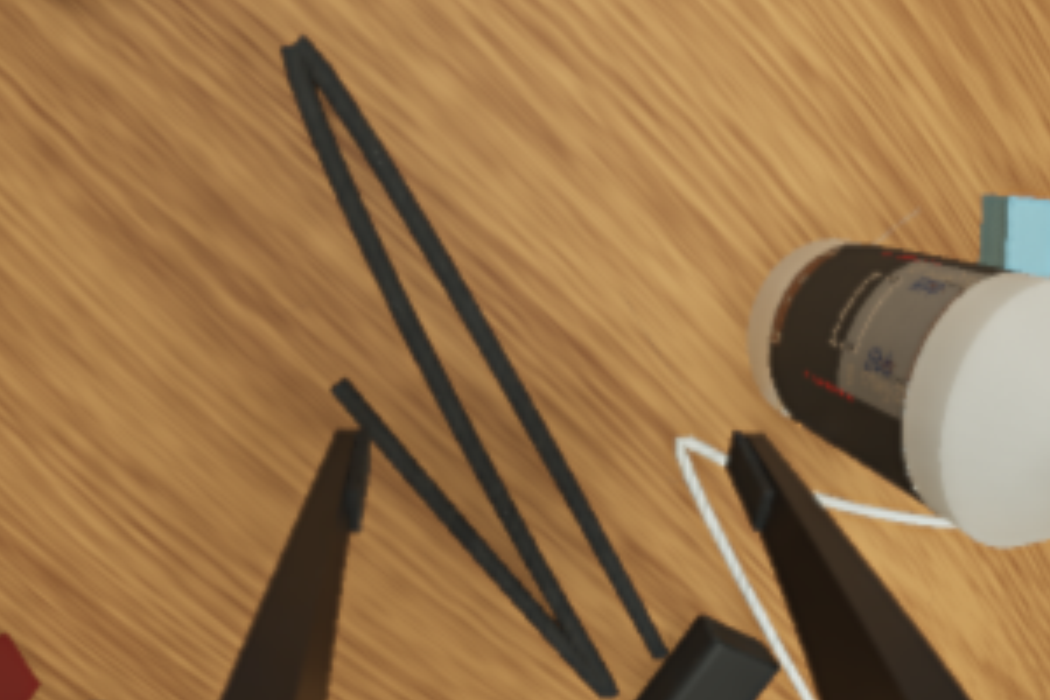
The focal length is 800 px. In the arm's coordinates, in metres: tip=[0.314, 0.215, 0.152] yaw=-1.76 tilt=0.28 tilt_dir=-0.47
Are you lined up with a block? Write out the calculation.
Block: pixel (1016, 232)
Going straight down, the gripper lands at: (505, 368)
Offset right in the image ≈ 0.170 m
Offset up in the image ≈ 0.049 m
Image right, in the arm's axes = (cos(yaw), sin(yaw)) = (cos(-1.76), sin(-1.76)) = (-0.188, -0.982)
Image up, in the arm's axes = (-sin(yaw), cos(yaw)) = (0.982, -0.188)
Move = offset right · image right + offset up · image up = 0.170 · (-0.188, -0.982) + 0.049 · (0.982, -0.188) = (0.016, -0.176) m
New position = tip + move = (0.314, 0.215) + (0.016, -0.176) = (0.330, 0.039) m
Length of the move = √(0.016² + (-0.176)²) = 0.177 m
Lined up (within 0.02 m)? 0.177 ≥ 0.02, so no
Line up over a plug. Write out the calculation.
Plug: pixel (701, 691)
Going straight down, the gripper lands at: (505, 368)
Offset right in the image ≈ 0.067 m
Offset up in the image ≈ -0.106 m
Image right, in the arm's axes = (cos(yaw), sin(yaw)) = (cos(-1.76), sin(-1.76)) = (-0.188, -0.982)
Image up, in the arm's axes = (-sin(yaw), cos(yaw)) = (0.982, -0.188)
Move = offset right · image right + offset up · image up = 0.067 · (-0.188, -0.982) + (-0.106) · (0.982, -0.188) = (-0.117, -0.046) m
New position = tip + move = (0.314, 0.215) + (-0.117, -0.046) = (0.197, 0.169) m
Length of the move = √((-0.117)² + (-0.046)²) = 0.126 m
Already lined up (within 0.02 m)? 0.126 ≥ 0.02, so no
